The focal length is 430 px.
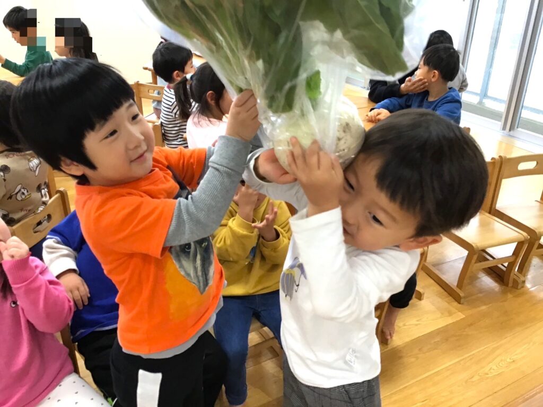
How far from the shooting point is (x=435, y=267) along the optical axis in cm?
224

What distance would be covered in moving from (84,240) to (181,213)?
2.12 ft

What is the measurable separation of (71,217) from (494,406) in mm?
1540

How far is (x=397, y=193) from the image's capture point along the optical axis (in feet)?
2.20

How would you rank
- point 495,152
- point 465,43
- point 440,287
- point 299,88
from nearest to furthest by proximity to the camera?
point 299,88, point 440,287, point 495,152, point 465,43

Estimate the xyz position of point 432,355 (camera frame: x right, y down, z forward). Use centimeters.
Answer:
(65, 61, 173)

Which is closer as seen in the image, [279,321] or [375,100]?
[279,321]

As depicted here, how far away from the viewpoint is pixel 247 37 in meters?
0.56

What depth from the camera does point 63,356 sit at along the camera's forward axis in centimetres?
110

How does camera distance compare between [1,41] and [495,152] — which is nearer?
[495,152]

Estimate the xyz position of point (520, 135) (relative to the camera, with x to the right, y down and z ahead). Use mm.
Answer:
(2318, -630, 3998)

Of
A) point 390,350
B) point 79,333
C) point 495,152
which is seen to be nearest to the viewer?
point 79,333

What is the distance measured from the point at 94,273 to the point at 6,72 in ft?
9.96

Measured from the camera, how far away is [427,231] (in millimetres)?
725

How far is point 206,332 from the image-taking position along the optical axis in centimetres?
108

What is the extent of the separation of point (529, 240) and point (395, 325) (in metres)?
0.83

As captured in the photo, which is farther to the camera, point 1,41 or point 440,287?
point 1,41

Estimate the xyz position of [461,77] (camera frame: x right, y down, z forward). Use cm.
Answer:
(130, -86, 294)

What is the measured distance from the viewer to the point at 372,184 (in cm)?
69

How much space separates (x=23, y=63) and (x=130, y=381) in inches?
121

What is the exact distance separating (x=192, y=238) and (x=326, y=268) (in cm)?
24

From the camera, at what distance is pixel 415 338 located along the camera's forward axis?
1811mm

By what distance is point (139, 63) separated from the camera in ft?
17.7
